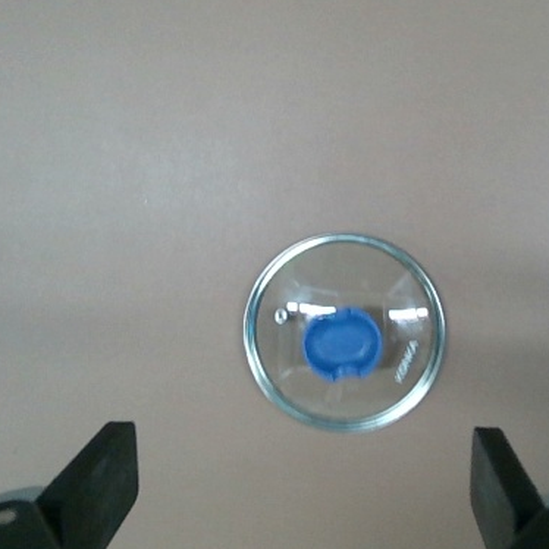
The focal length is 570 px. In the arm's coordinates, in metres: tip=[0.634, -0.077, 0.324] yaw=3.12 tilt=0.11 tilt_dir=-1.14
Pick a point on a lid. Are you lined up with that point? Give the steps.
Lid: pixel (345, 351)
Where the gripper would land: (345, 326)
Gap right in the image ≈ -0.001 m
Gap up in the image ≈ -0.019 m
Image right, in the arm's axes = (cos(yaw), sin(yaw)) = (cos(3.12), sin(3.12)) = (-1.000, 0.022)
Image up, in the arm's axes = (-sin(yaw), cos(yaw)) = (-0.022, -1.000)
Move = gap right × image right + gap up × image up = -0.001 × (-1.000, 0.022) + (-0.019) × (-0.022, -1.000) = (0.001, 0.019) m
Goal = tip + move = (0.634, -0.077) + (0.001, 0.019) = (0.635, -0.058) m
Length of the move = √(0.001² + 0.019²) = 0.019 m
Lined up (within 0.02 m)? 0.019 < 0.02, so yes
